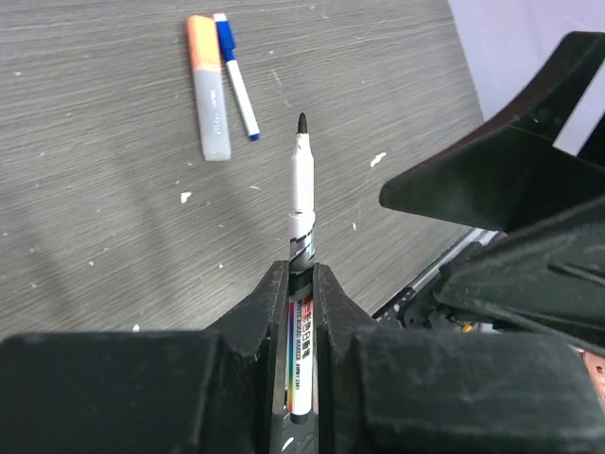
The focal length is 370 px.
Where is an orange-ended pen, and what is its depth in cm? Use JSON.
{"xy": [204, 51], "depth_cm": 29.7}
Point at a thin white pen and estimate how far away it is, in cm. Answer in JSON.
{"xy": [301, 218], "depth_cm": 13.5}
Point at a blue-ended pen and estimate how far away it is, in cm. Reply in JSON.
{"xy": [223, 28], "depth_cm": 31.3}
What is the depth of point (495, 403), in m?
0.031
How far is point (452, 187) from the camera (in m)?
0.183
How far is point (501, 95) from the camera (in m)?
0.617
